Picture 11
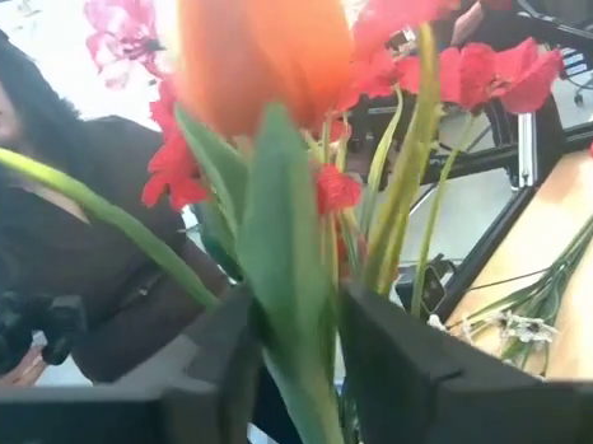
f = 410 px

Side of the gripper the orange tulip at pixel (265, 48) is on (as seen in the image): left
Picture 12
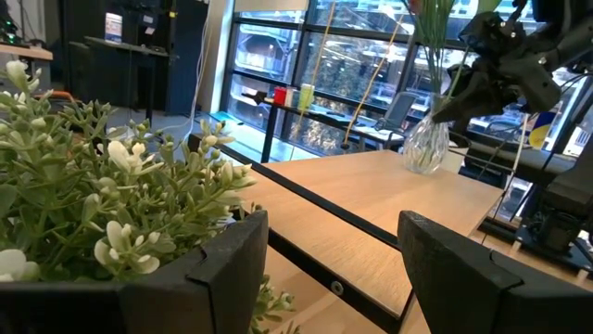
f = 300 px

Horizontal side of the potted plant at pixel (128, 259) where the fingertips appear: right
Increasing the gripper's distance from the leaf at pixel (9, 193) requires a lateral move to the right.
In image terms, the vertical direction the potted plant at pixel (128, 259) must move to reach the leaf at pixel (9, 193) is up.
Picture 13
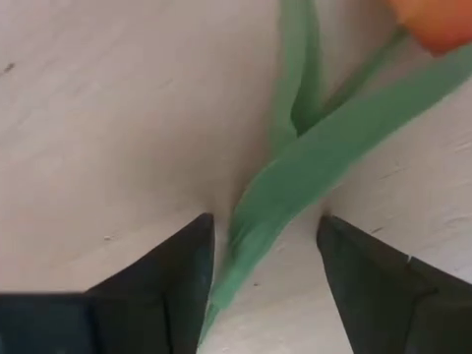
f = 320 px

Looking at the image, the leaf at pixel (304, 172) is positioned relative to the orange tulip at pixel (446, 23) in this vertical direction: down.
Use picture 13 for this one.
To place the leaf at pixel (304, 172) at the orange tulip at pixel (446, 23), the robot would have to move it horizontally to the right in the image.
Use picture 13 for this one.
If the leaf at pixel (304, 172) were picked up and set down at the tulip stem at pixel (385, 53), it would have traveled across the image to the right.
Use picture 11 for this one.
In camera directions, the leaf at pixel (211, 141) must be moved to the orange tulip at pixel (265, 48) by 1.2 cm right, 1.7 cm up and 0.9 cm back.
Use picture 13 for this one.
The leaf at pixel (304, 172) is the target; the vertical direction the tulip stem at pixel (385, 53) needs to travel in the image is down.
